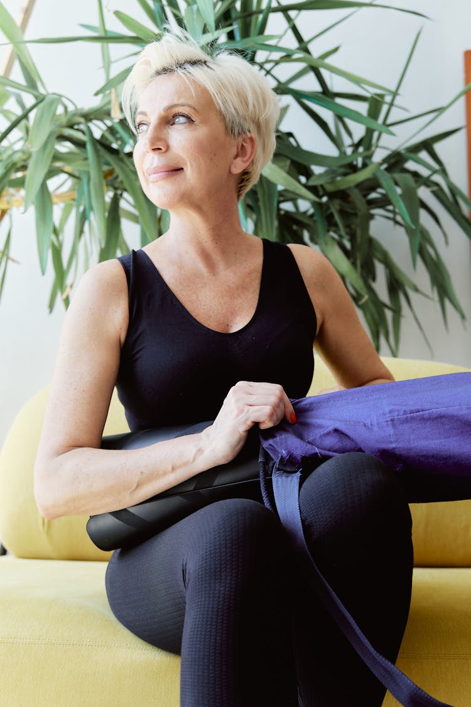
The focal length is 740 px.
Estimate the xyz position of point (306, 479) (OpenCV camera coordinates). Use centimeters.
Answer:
(9, 15, 88)

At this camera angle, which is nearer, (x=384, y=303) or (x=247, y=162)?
(x=247, y=162)

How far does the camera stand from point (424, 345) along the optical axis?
235cm

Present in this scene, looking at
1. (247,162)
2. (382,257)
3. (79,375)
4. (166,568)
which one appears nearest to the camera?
(166,568)

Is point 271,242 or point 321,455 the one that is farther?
point 271,242

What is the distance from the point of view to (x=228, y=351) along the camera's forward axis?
108cm

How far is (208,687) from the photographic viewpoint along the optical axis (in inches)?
27.9

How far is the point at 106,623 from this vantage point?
1.00 m

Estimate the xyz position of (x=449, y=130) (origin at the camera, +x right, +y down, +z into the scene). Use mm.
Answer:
(638, -665, 2209)

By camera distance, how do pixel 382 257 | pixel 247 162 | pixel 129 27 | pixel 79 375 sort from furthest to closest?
pixel 382 257 > pixel 129 27 > pixel 247 162 > pixel 79 375

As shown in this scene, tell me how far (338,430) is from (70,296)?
5.01 feet

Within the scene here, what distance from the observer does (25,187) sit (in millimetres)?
1635

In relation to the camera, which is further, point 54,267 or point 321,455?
point 54,267

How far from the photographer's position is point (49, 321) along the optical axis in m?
2.29

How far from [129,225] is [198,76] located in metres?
1.22

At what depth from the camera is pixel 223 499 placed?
92cm

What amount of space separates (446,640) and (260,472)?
359 millimetres

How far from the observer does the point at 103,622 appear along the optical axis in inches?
39.5

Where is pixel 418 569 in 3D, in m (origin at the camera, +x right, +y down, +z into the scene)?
(0.35, 0.41, 1.40)

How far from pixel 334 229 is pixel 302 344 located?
1065mm

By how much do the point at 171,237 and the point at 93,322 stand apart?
0.22 metres

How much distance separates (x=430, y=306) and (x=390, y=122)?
23.1 inches

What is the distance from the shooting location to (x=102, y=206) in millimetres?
1661
